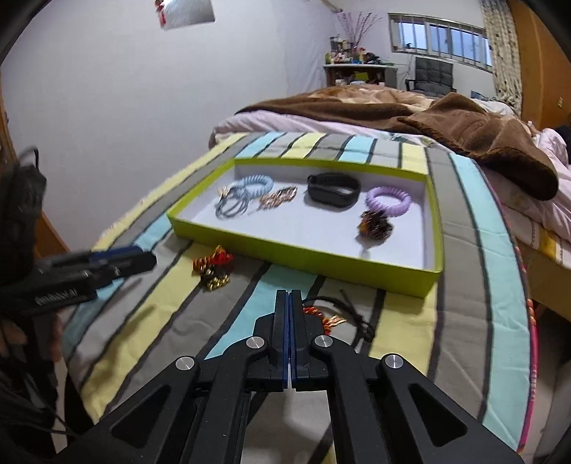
What's the front-to-back distance from the spot at pixel (196,257) to the spot at pixel (181,179), relative to the camera? Answer: Roughly 167 mm
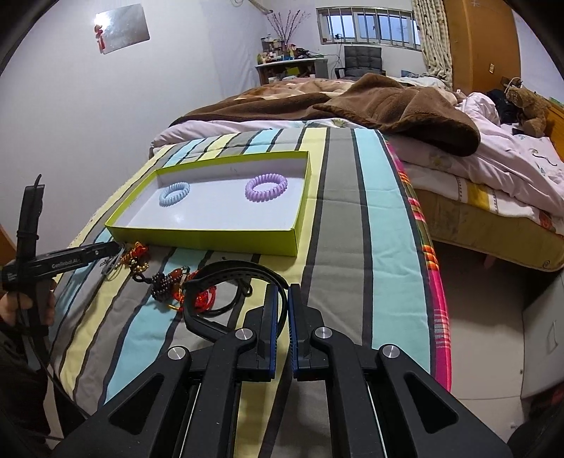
What's the front-to-back distance from the spot at pixel (209,176) to the spot at pixel (289,75), relative to the camera? Answer: Roughly 1746 mm
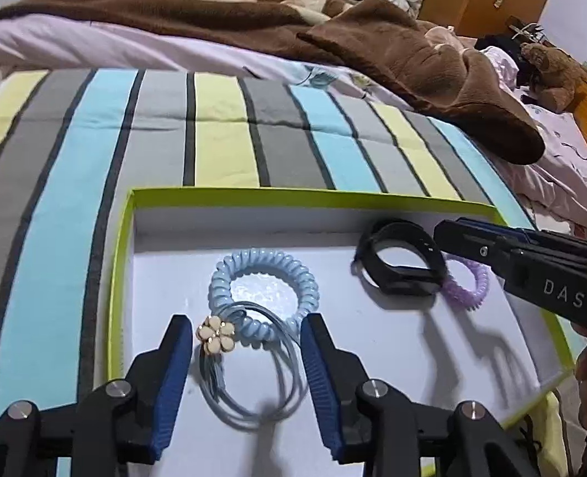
What's the front-to-back distance from the spot at pixel (154,410) to the spot at pixel (164,4), relative to the camera? Answer: Roughly 430 mm
